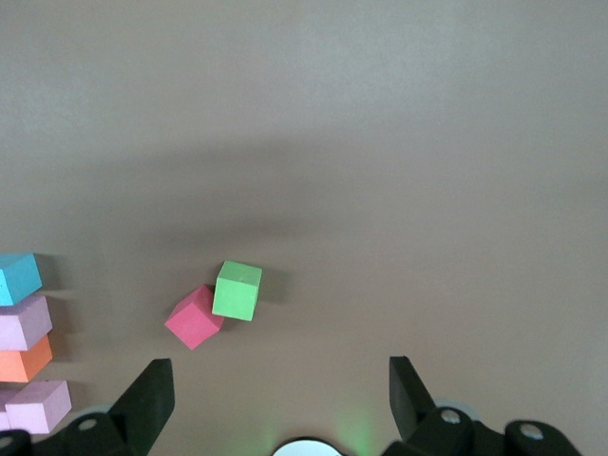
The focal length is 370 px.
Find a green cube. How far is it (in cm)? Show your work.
Pixel: (237, 285)
Edges: (231, 316), (241, 264)
Apparent size = √((241 − 231)² + (316 − 264)²) = 53 px
True size ≈ 7.9 cm
Depth = focal length × true size ÷ apparent size = 370 × 7.9 ÷ 53 = 55.2 cm
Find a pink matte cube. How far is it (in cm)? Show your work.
Pixel: (24, 320)
Edges: (26, 297), (26, 350)
Apparent size = 350 − 297 = 53 px
True size ≈ 8.0 cm
Depth = focal length × true size ÷ apparent size = 370 × 8.0 ÷ 53 = 55.8 cm
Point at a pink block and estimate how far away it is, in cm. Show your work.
Pixel: (193, 322)
Edges: (176, 334), (211, 306)
Apparent size = √((211 − 176)² + (334 − 306)²) = 45 px
True size ≈ 6.6 cm
Depth = focal length × true size ÷ apparent size = 370 × 6.6 ÷ 45 = 54.3 cm
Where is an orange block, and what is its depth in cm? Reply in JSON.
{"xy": [20, 366], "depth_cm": 56.9}
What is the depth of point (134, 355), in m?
0.633
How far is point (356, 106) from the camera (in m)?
0.499
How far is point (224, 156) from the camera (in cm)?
52.3
